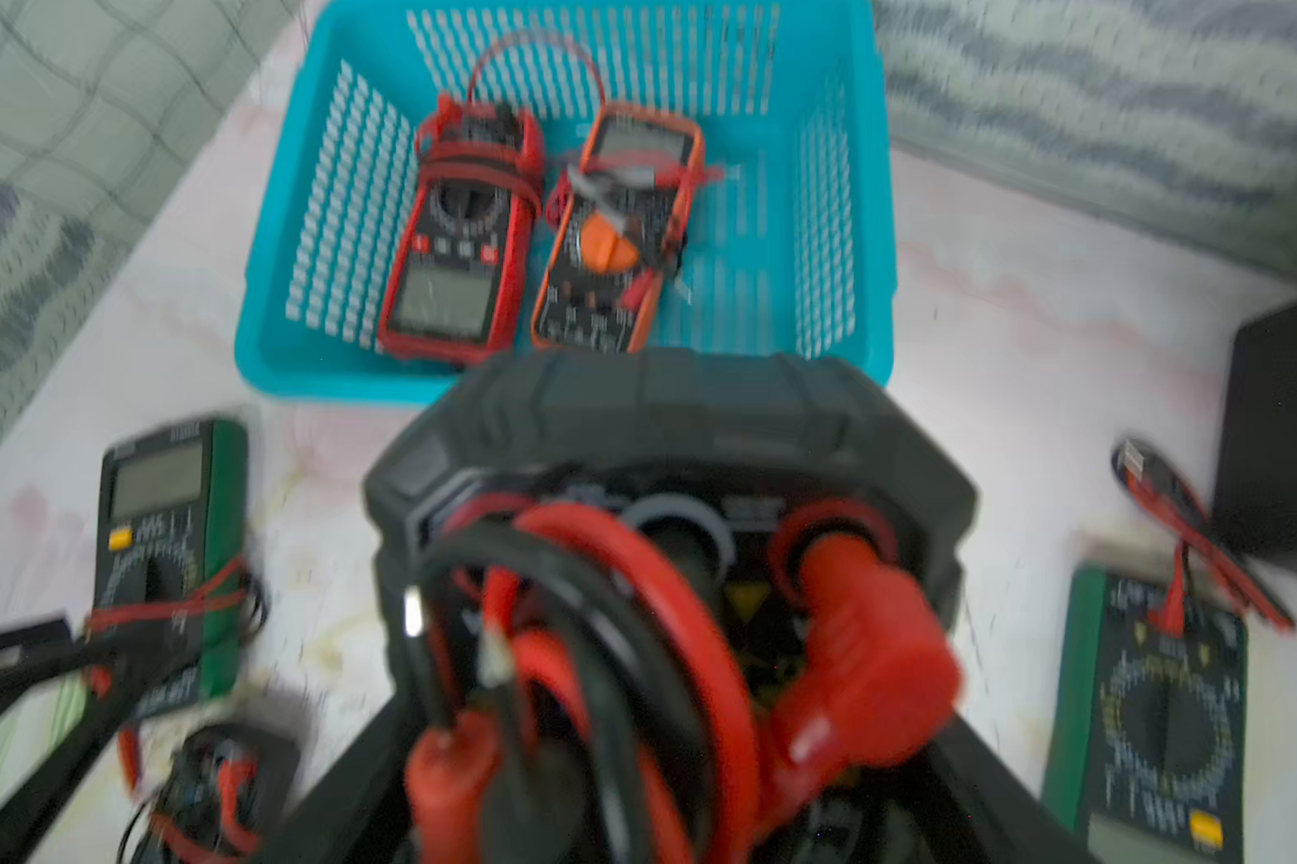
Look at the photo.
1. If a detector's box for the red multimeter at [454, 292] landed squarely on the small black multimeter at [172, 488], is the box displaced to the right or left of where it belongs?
left
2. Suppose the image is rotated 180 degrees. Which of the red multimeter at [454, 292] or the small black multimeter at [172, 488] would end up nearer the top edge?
the small black multimeter
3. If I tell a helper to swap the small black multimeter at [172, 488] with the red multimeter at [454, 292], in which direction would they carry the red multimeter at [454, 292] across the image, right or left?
left
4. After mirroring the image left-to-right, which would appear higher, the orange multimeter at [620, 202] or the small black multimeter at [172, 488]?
the orange multimeter
